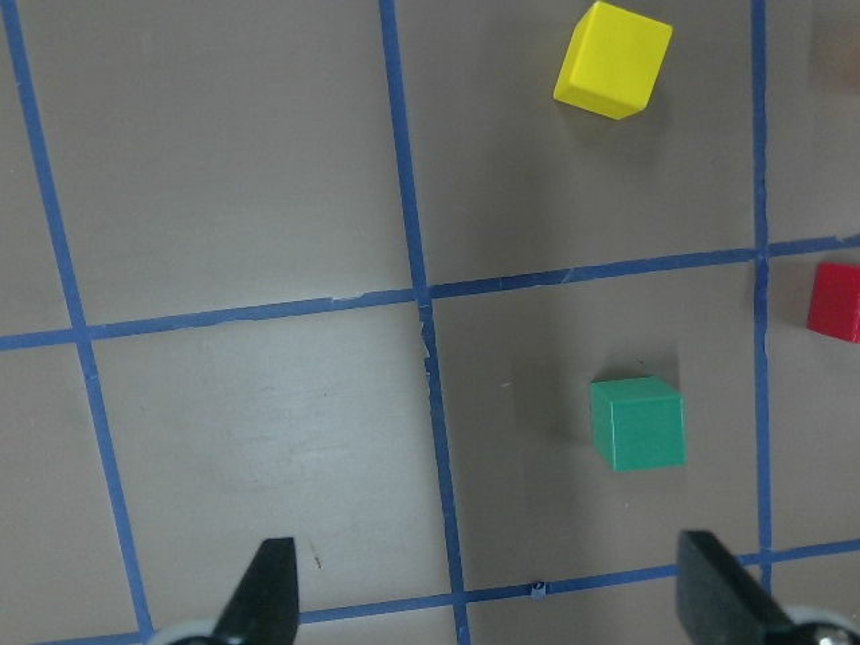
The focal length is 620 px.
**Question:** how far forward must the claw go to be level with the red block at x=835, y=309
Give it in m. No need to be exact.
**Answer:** 0.28 m

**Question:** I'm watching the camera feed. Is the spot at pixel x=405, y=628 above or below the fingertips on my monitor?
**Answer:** Below

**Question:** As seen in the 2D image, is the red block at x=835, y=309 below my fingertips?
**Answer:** No

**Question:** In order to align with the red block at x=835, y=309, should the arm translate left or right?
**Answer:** Right

